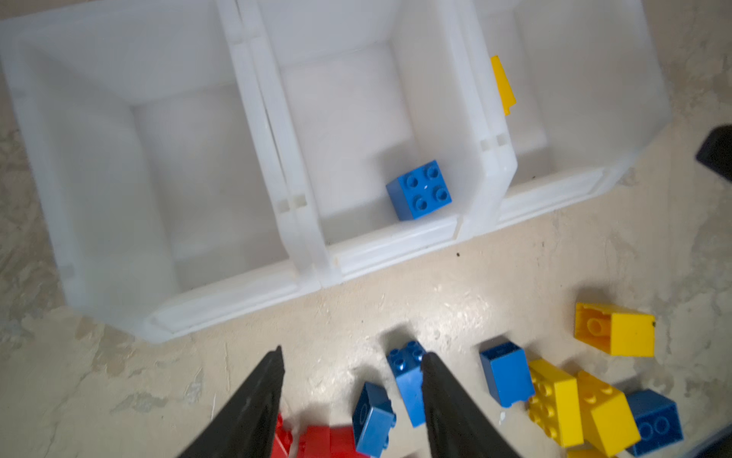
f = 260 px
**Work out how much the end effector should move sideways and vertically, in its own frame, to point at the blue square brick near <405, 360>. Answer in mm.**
43 mm to the right, 95 mm down

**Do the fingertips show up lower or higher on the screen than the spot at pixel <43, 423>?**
higher

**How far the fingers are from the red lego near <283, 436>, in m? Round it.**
0.16 m

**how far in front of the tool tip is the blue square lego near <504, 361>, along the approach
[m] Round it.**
0.08 m

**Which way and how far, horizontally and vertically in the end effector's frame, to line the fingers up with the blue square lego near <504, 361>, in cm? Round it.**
13 cm to the right, 11 cm down

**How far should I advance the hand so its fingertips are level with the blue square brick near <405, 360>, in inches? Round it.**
3 in

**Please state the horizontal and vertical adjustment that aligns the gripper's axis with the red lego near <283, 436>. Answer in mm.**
54 mm to the left, 145 mm down

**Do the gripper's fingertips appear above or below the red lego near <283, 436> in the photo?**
above

